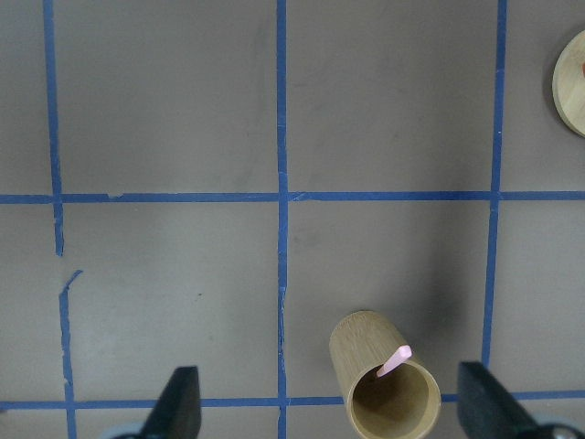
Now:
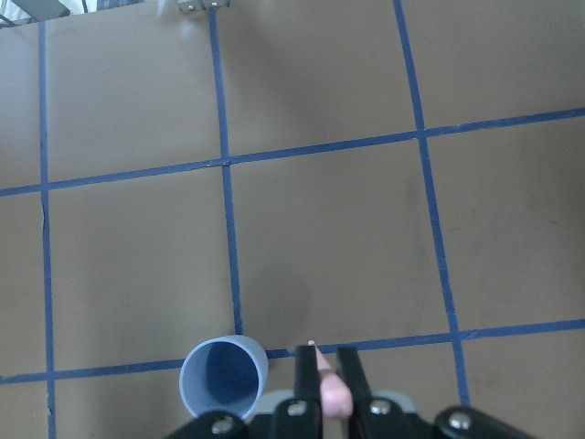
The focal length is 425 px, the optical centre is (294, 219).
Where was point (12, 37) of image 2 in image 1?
out of view
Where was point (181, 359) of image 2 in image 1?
out of view
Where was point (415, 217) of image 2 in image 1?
[260, 66]
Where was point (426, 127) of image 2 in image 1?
out of view
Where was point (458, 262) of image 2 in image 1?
[298, 122]
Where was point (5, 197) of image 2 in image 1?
out of view
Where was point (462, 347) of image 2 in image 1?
[288, 208]
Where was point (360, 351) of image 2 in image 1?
[185, 203]
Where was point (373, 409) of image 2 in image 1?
on the gripper
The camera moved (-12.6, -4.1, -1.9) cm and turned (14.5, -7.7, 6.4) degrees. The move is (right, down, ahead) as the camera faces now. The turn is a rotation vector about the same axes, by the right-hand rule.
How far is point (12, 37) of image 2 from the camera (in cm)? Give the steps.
In image 1: out of view, so can't triangulate
Depth ≈ 58.6 cm
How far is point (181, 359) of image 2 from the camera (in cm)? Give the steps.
In image 1: out of view, so can't triangulate
Depth ≈ 50.3 cm
